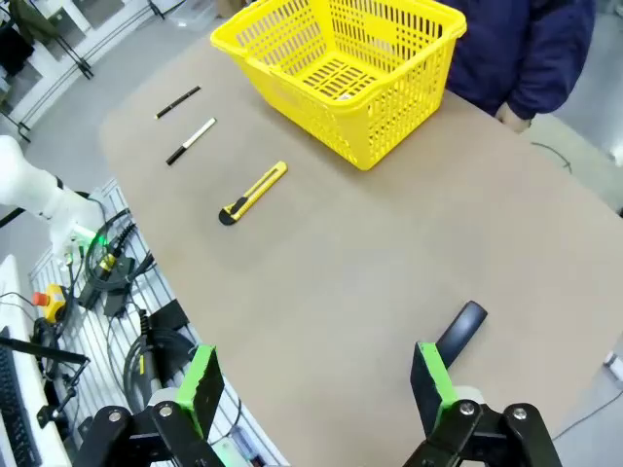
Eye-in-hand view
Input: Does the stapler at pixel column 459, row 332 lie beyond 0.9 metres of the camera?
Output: no
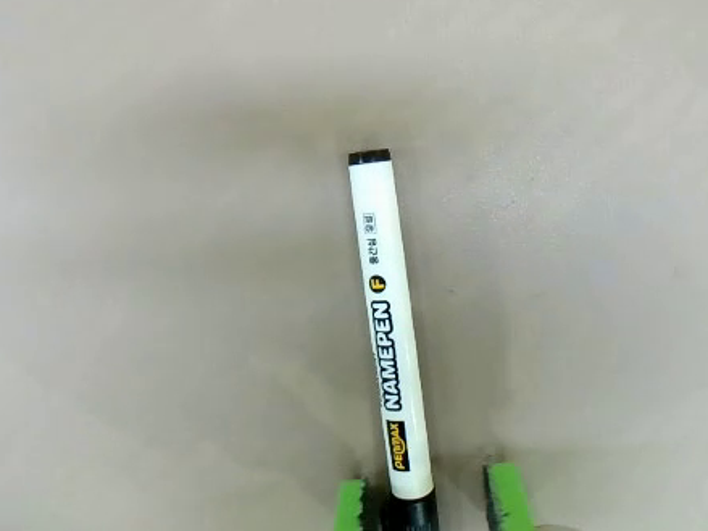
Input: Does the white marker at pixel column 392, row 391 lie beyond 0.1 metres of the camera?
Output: yes
